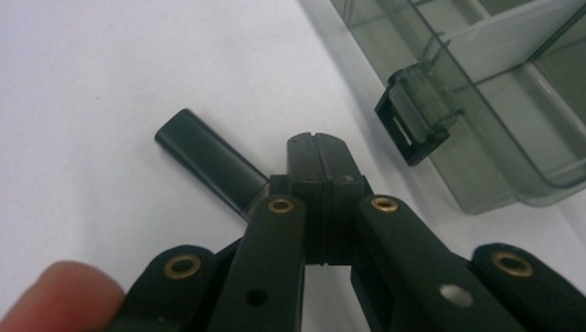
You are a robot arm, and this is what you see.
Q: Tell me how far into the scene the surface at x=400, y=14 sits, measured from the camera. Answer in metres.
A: 0.092 m.
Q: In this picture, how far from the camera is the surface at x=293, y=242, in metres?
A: 0.060 m.
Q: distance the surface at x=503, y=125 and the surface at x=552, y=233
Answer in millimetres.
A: 61 mm.
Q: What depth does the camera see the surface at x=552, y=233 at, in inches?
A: 4.2 in.
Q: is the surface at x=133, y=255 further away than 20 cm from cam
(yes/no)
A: No.
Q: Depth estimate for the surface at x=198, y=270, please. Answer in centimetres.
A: 5.8 cm.
